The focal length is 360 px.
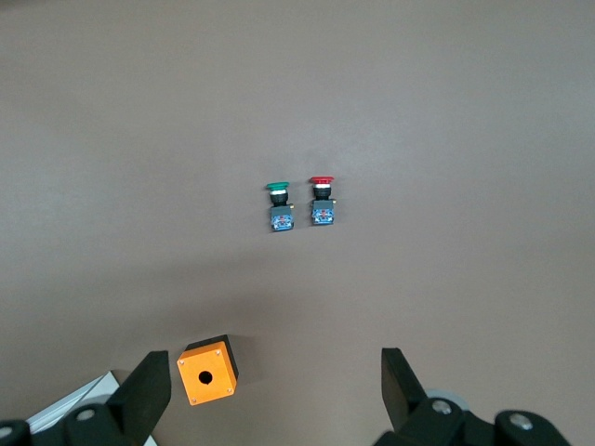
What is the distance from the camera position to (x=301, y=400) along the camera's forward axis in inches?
25.10

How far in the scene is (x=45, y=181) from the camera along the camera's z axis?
1.943 ft

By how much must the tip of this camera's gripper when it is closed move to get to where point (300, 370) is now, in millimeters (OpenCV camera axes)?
(13, 197, 469)

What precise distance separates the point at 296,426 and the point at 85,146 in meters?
0.60

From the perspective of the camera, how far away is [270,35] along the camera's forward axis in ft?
1.91

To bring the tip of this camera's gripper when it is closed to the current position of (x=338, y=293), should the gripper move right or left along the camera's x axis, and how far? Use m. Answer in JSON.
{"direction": "right", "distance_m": 0.079}

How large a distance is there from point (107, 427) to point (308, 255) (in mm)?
522

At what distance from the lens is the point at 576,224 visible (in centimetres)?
62.4

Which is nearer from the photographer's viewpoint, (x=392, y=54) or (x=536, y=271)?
(x=392, y=54)

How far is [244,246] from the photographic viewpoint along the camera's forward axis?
611 millimetres

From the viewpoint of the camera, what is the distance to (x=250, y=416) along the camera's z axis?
2.091 ft

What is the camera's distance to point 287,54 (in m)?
0.59

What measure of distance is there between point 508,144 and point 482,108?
0.08 meters

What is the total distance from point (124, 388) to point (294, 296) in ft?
1.67

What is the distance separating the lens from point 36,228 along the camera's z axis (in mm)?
598

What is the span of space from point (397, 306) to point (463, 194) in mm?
223

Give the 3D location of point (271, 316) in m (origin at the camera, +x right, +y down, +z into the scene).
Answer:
(-0.048, 0.159, 0.623)

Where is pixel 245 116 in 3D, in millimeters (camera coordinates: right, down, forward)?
(-89, -178, 593)

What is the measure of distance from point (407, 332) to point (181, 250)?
41.7 centimetres

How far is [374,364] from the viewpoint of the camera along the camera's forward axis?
0.64 meters

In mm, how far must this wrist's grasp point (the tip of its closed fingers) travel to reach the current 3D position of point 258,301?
466

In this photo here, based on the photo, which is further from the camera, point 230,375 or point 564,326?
point 564,326

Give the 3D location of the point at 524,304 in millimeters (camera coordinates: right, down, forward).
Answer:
(401, 142, 634)

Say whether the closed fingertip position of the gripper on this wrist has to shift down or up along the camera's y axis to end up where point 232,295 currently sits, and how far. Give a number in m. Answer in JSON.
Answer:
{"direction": "down", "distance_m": 0.061}

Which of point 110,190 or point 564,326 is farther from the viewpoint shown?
point 564,326
